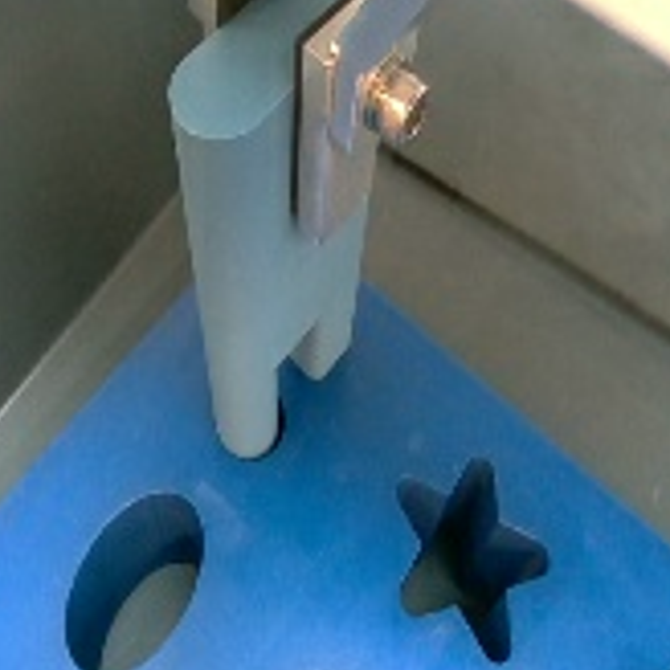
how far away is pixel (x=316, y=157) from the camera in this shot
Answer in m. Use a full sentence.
Pixel (x=316, y=157) lies at roughly 0.131 meters from the camera.
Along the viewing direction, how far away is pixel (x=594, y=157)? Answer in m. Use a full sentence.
Pixel (x=594, y=157) appears at a camera distance of 0.296 meters.
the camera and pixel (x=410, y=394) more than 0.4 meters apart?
No
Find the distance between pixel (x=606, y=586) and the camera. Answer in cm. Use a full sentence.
From the viewpoint of this photo, pixel (x=606, y=586) is 19.7 centimeters away.
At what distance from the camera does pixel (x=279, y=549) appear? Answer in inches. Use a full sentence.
Seen from the camera, pixel (x=279, y=549) lies at a depth of 7.6 inches.
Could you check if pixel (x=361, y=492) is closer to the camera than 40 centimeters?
Yes
